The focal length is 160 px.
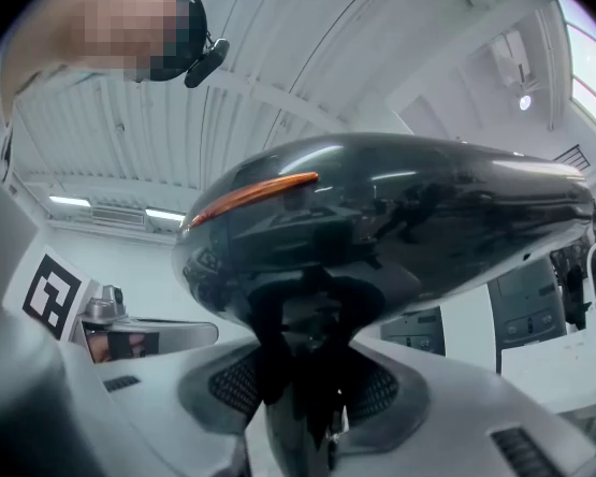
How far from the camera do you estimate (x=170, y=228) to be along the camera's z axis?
3086mm

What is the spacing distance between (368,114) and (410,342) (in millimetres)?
1849

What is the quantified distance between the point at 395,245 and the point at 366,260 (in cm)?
1.2

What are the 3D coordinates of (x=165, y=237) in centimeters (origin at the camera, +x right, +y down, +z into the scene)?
(-293.3, -6.1, 306.1)

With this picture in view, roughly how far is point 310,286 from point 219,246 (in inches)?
1.54

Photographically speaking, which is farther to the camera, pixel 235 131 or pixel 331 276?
pixel 235 131

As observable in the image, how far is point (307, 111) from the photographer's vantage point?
1.350 m

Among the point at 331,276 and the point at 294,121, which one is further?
the point at 294,121

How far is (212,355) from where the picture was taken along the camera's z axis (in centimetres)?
6.2

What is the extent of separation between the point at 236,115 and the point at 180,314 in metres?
3.438

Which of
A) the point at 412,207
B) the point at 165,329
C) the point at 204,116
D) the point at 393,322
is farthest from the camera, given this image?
the point at 204,116

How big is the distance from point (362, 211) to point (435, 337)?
125.1 cm

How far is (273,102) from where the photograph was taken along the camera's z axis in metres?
1.215

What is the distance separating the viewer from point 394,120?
3.122ft

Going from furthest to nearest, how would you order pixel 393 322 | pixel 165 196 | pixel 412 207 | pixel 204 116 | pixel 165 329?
pixel 165 196 > pixel 204 116 > pixel 393 322 > pixel 165 329 > pixel 412 207

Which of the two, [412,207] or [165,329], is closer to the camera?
[412,207]

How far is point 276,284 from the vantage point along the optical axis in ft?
0.196

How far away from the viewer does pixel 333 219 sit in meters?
0.052

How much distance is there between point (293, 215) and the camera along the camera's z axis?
55 millimetres

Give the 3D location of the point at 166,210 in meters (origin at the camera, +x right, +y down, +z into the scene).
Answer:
(-2.170, -0.507, 2.288)

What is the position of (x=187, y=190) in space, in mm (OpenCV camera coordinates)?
(-1720, -769, 2240)

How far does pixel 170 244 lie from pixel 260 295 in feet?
13.823

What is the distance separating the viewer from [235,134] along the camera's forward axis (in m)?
1.618
